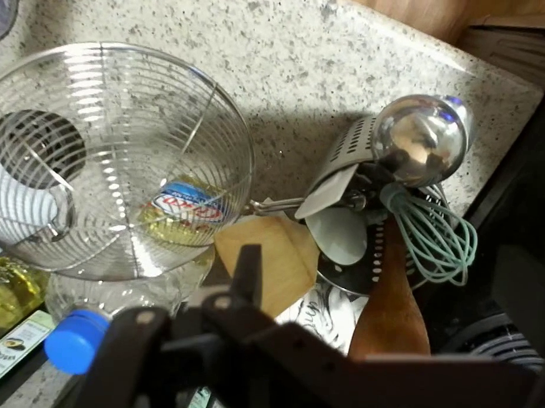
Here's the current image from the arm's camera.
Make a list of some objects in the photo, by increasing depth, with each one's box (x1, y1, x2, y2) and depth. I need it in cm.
- metal ladle: [371, 95, 475, 187]; 26.0 cm
- green whisk: [380, 182, 477, 286]; 29.4 cm
- wooden spatula: [215, 216, 319, 318]; 29.5 cm
- plastic bottle blue cap: [44, 310, 109, 374]; 30.8 cm
- wooden spatula: [348, 218, 430, 360]; 32.0 cm
- clear plastic container: [44, 247, 215, 374]; 32.6 cm

